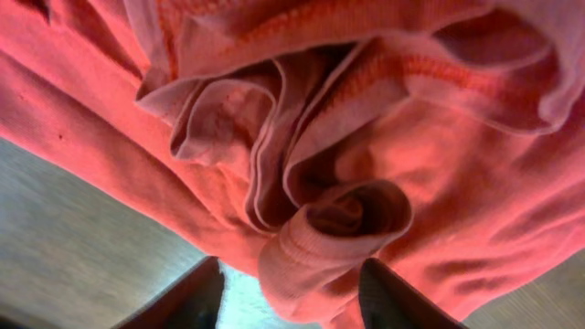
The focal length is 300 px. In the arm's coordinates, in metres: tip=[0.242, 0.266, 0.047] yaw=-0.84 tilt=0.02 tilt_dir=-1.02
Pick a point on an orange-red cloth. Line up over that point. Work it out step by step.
Orange-red cloth: at (348, 131)
Going straight down, the gripper lands at: (289, 272)
Error right in the image ~ 0.017 m
Error up in the image ~ 0.043 m
Image right, in the arm's axes = (cos(yaw), sin(yaw)) = (cos(-0.84), sin(-0.84)) = (0.667, -0.745)
Image up, in the arm's axes = (-sin(yaw), cos(yaw)) = (0.745, 0.667)
Move = error right * image right + error up * image up = 0.017 * (0.667, -0.745) + 0.043 * (0.745, 0.667) = (0.043, 0.016) m
Goal = tip + move = (0.242, 0.266) + (0.043, 0.016) = (0.285, 0.282) m
Distance to move = sqrt(0.043**2 + 0.016**2) = 0.046 m
Already lined up (within 0.02 m)? 0.046 >= 0.02, so no
